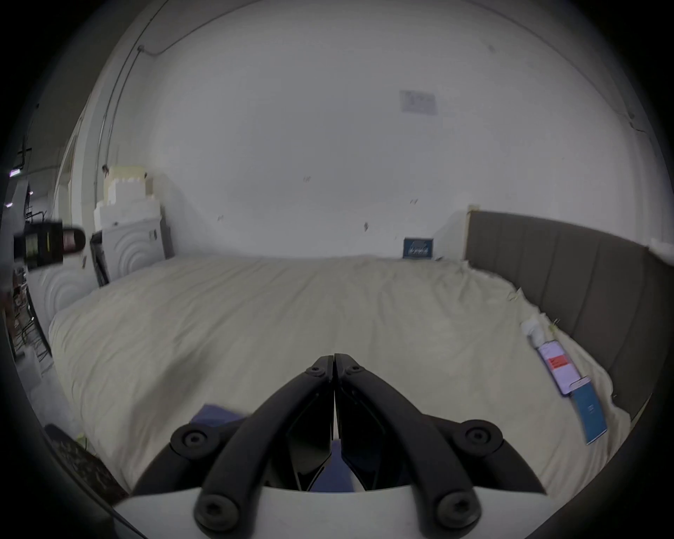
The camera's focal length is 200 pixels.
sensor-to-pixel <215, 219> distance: 1204 mm
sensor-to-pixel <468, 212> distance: 924 mm
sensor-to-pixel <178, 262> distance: 1026 mm
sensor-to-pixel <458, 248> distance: 1054 mm
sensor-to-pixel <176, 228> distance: 1275 mm
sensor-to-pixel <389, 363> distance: 342 mm
